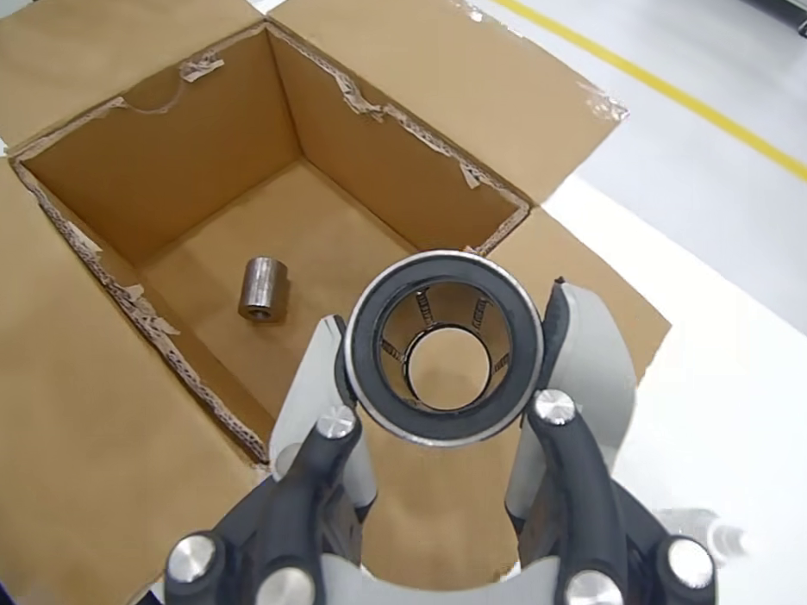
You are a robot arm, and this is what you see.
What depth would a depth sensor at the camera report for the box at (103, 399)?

around 20 cm

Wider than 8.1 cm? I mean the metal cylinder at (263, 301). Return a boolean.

false

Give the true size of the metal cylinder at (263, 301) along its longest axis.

around 6 cm

